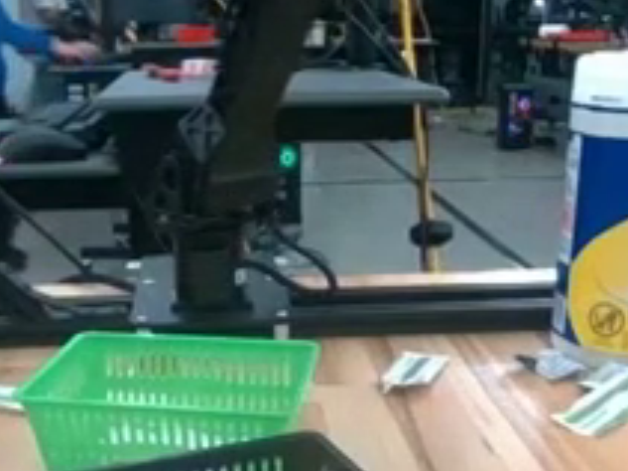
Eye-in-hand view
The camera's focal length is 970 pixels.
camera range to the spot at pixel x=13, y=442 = 570 mm
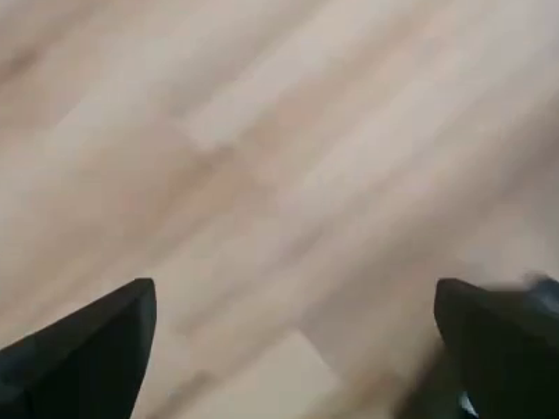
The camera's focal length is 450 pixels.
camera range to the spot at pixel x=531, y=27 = 243 mm
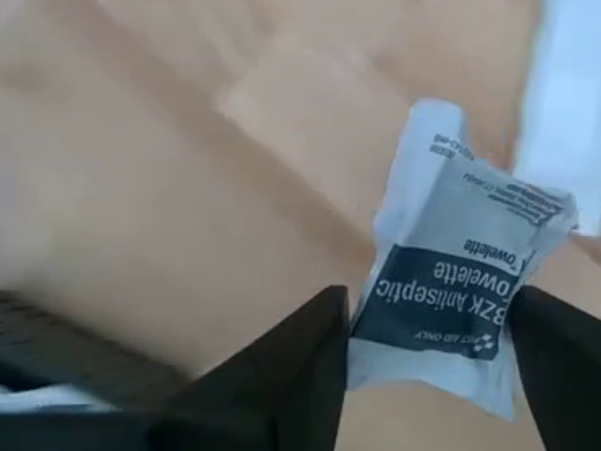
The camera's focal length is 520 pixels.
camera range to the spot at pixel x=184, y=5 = 193 mm
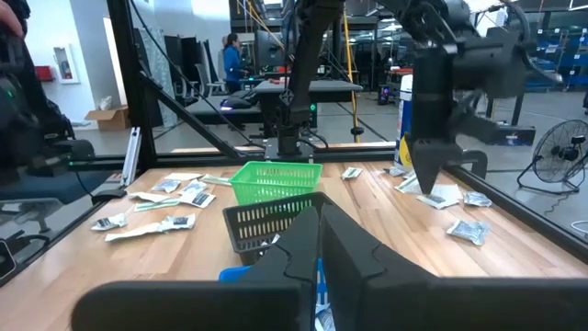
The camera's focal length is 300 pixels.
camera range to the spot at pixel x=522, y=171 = 2319 mm
